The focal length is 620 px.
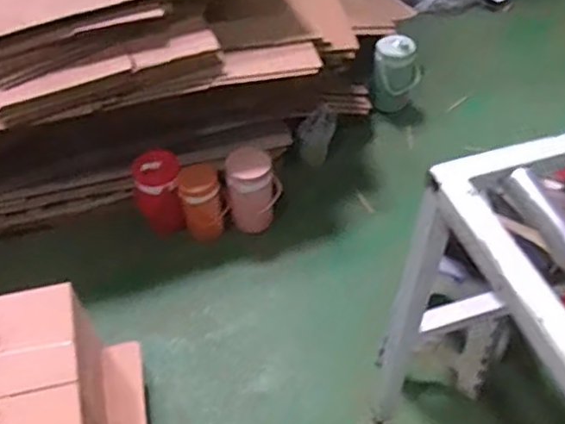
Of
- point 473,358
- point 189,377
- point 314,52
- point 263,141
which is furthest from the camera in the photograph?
point 263,141

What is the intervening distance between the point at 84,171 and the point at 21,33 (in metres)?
0.483

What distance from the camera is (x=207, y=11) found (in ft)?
5.379

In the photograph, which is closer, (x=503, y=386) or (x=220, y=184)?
(x=503, y=386)

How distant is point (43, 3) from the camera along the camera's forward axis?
1.687 meters

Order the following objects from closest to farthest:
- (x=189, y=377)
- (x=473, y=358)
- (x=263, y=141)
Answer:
1. (x=473, y=358)
2. (x=189, y=377)
3. (x=263, y=141)

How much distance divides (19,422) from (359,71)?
153.3cm

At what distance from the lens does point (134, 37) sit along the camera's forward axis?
1602 mm

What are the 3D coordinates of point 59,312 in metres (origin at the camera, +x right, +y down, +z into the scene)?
(-0.479, 0.216, 1.326)

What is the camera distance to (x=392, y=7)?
97.17 inches

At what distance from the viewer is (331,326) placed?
5.289 feet

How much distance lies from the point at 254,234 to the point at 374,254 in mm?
394

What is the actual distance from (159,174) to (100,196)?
0.245 meters

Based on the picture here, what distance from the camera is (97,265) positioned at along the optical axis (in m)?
1.917

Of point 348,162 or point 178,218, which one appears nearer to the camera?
point 178,218

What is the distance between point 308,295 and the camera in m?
1.709

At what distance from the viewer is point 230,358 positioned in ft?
5.437

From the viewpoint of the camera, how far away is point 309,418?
152.7 cm

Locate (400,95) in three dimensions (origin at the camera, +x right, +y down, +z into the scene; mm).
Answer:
(412, -407, 2213)

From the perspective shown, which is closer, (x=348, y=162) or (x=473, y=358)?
(x=473, y=358)

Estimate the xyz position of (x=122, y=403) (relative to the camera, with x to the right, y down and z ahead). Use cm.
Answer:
(-36.8, 44.3, 141.5)

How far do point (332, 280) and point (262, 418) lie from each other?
41.3 cm

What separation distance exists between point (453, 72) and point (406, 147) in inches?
14.62
